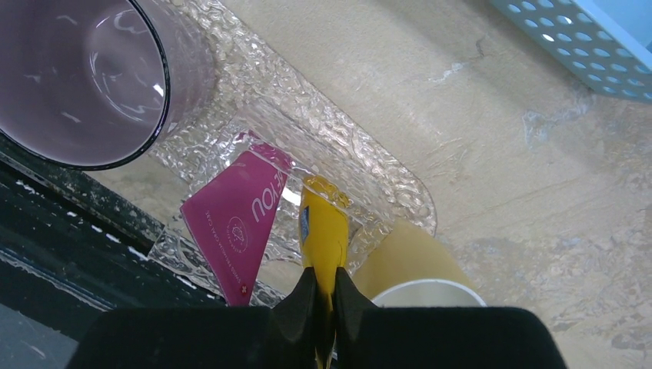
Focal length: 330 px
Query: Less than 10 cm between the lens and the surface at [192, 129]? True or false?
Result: False
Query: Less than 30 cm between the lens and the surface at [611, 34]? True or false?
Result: True
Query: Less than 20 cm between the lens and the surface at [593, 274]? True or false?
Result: False
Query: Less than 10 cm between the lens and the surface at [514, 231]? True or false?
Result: False
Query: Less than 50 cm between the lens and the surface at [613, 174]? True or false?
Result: True
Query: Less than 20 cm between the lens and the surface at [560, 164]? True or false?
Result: False
